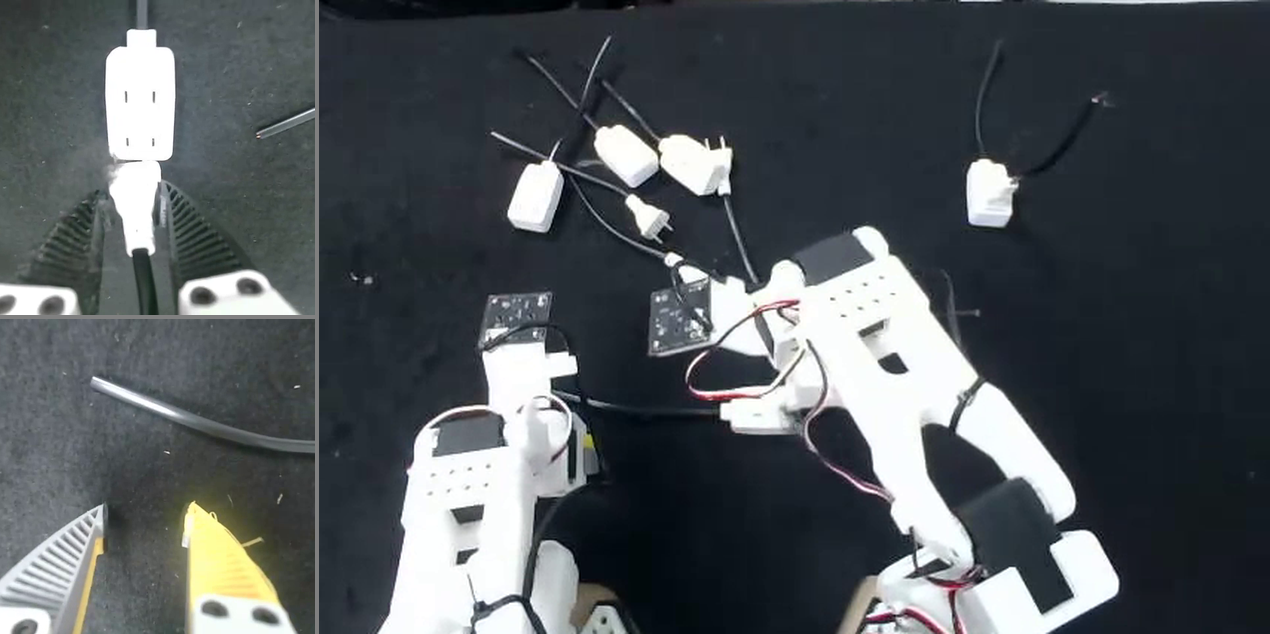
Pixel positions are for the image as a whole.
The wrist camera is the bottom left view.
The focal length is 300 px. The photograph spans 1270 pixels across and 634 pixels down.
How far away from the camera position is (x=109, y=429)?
0.126 metres

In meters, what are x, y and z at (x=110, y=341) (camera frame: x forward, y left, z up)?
(0.117, 0.019, 0.054)

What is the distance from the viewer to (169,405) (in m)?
0.123

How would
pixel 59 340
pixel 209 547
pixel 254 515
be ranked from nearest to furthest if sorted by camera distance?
pixel 209 547, pixel 59 340, pixel 254 515

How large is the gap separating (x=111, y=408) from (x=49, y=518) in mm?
60

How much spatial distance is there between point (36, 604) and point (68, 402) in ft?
0.261

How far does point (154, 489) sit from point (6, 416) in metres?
0.072

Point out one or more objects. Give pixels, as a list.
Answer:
- black cable (215, 427)

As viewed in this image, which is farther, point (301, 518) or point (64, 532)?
point (301, 518)

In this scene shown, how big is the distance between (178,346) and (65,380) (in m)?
0.048

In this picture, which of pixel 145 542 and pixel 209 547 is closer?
pixel 209 547

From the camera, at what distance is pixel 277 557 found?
14.4 centimetres

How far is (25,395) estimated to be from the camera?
0.122 metres

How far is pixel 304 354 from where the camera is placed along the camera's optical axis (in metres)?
0.120

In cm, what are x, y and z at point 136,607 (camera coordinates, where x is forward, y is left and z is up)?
(14.9, 1.0, -6.5)

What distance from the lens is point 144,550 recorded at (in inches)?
5.56

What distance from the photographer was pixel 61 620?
0.075 m

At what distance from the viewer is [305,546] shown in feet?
0.468
